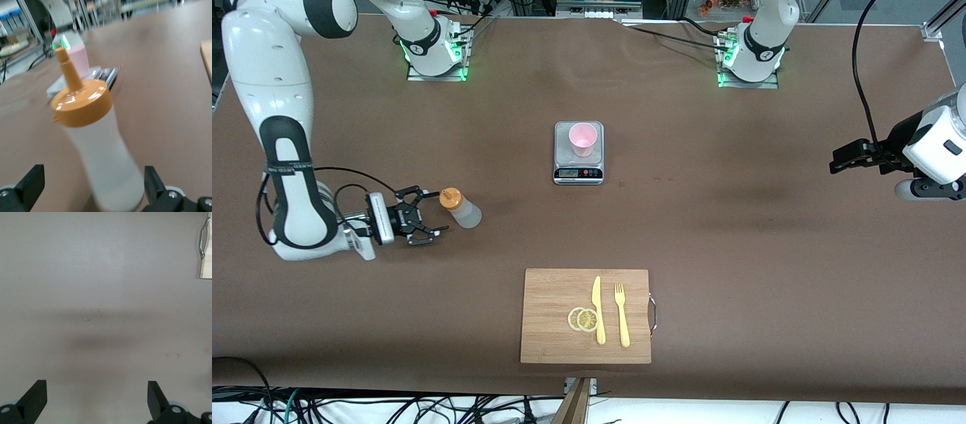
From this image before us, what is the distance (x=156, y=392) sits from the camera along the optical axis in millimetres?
126

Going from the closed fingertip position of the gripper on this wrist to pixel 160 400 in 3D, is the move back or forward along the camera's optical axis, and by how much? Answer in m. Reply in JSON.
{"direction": "back", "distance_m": 0.048}

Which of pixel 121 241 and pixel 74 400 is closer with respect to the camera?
pixel 121 241

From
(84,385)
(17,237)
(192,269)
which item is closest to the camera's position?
(17,237)

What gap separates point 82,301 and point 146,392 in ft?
1.331

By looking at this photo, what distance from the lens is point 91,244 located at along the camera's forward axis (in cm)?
51.7

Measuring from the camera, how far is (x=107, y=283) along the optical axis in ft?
1.780

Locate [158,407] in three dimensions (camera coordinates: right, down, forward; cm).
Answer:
(3.6, 6.0, 11.4)

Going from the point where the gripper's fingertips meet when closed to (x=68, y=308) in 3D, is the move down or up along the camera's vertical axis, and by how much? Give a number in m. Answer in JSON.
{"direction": "up", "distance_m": 0.093}

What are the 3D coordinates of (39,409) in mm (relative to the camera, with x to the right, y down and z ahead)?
(-52, 71, 133)

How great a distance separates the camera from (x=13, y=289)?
0.538 meters

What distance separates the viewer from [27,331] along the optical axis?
568 mm

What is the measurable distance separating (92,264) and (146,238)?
181mm

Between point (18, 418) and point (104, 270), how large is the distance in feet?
1.593

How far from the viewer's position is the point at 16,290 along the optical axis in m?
0.539

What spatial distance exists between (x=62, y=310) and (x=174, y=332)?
38.6 centimetres

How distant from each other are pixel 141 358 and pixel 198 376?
231mm

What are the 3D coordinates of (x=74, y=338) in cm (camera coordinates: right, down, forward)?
(-10.6, 6.8, 57.8)

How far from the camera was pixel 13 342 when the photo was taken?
0.575 metres

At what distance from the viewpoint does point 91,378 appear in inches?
24.09

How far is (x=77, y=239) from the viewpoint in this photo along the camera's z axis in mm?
513

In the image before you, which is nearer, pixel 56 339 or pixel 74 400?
pixel 56 339

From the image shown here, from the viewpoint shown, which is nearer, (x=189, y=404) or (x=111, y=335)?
(x=111, y=335)

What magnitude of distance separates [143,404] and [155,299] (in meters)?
0.400

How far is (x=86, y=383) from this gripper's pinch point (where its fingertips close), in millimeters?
488

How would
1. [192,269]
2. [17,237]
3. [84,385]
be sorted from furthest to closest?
[84,385], [192,269], [17,237]

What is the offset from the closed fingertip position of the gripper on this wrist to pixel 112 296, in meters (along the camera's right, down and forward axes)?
(0.030, -0.134, 0.388)
